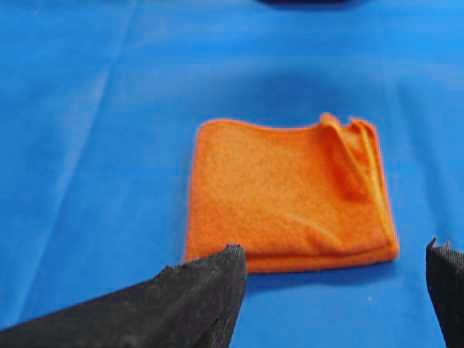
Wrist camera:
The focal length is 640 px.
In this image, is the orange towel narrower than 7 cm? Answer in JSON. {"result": false}
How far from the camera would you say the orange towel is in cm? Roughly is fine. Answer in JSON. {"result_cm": 47}
